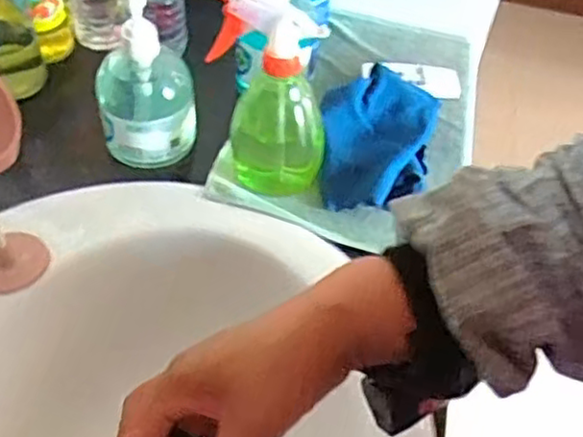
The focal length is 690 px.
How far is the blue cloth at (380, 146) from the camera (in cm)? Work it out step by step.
Edges: (381, 63), (381, 208)
Physical size ≈ 13.6 cm
Apparent size = 208 − 63 = 145 px
Depth = focal length × physical size ÷ apparent size = 690 × 13.6 ÷ 145 = 64.7 cm
